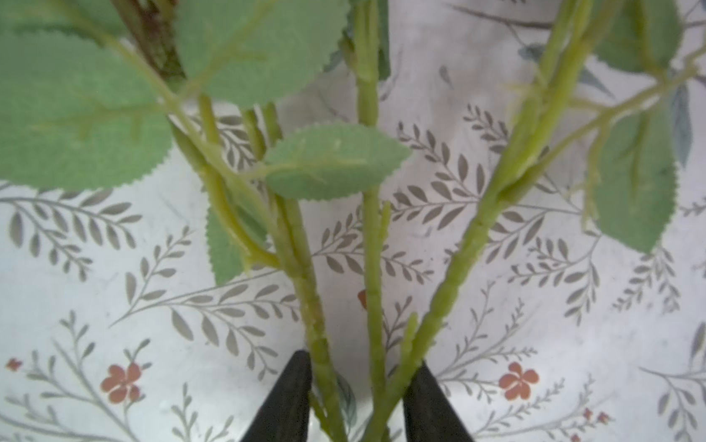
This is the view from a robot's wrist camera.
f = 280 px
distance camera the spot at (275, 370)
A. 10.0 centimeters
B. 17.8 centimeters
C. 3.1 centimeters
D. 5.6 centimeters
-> A. 10.0 centimeters
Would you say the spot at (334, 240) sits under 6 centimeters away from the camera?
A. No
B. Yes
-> A. No
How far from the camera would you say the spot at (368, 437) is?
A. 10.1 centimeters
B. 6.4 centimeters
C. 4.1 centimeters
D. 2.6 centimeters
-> A. 10.1 centimeters
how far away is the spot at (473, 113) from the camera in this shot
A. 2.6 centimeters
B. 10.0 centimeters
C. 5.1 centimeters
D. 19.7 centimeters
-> B. 10.0 centimeters
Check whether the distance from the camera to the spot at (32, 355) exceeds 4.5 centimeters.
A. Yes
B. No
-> A. Yes
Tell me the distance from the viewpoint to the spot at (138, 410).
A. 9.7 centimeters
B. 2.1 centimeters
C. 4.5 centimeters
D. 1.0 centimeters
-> A. 9.7 centimeters
